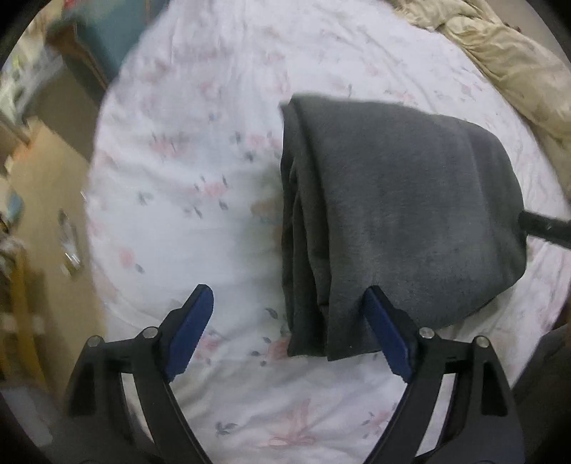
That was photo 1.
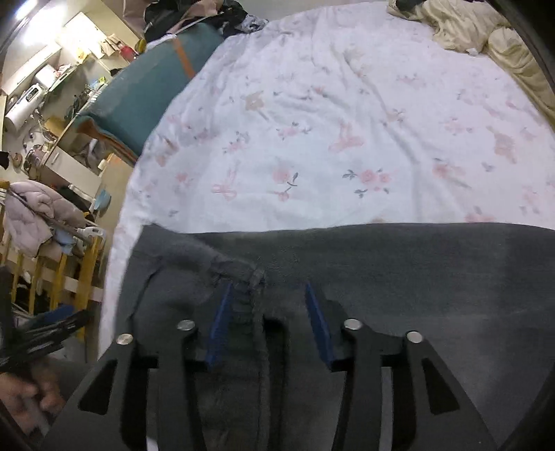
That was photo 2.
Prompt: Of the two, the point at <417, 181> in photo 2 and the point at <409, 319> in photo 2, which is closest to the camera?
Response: The point at <409, 319> in photo 2.

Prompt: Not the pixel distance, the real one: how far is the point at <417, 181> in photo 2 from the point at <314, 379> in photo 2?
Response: About 216 millimetres.

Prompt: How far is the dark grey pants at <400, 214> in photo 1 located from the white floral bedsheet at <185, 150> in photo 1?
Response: About 213 millimetres.

